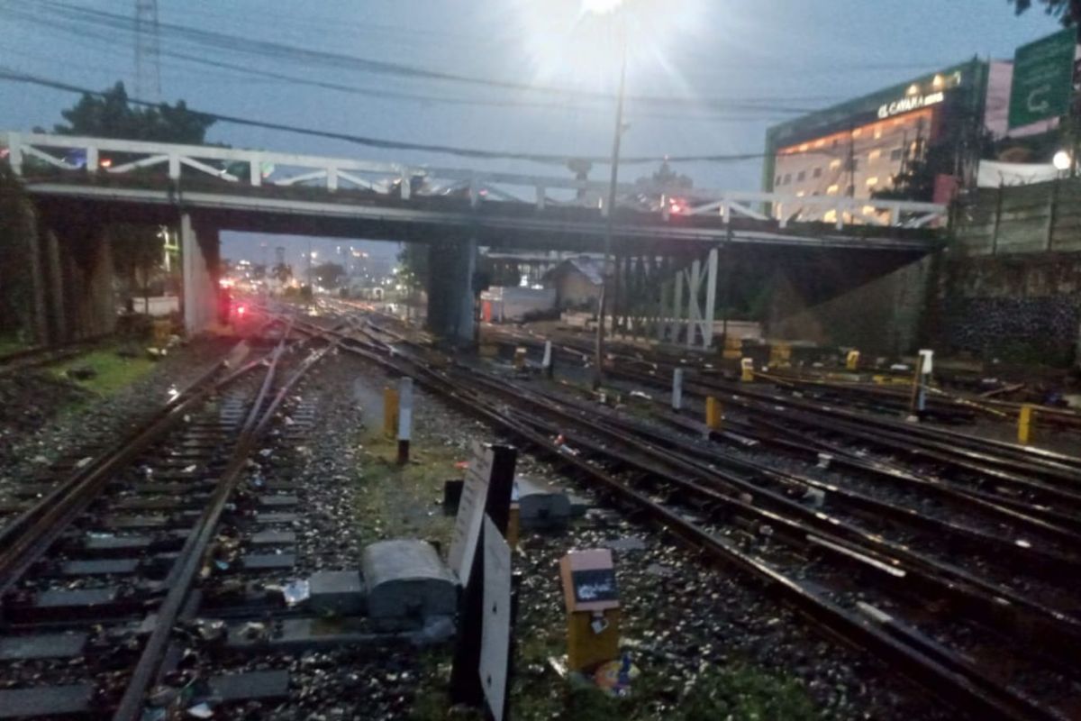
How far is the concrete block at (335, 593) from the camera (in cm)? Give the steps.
Edges: (306, 601), (366, 601)
True span ≈ 37.4 cm
Span in pixels = 366 - 306 = 60 px
Focal length ≈ 810 px
Distance from the camera = focal length · true span / span in pixels = 810 · 37.4 / 60 = 504.9 cm
